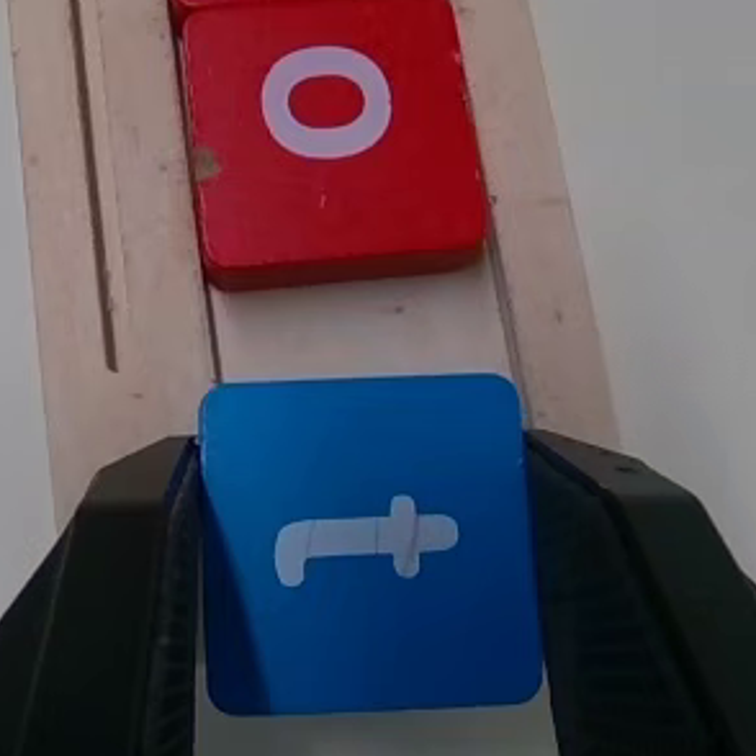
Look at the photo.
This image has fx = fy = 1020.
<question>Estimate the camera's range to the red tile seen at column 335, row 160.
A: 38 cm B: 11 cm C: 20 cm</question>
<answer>B</answer>
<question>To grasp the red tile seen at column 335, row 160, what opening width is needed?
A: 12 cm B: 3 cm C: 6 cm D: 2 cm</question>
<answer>B</answer>
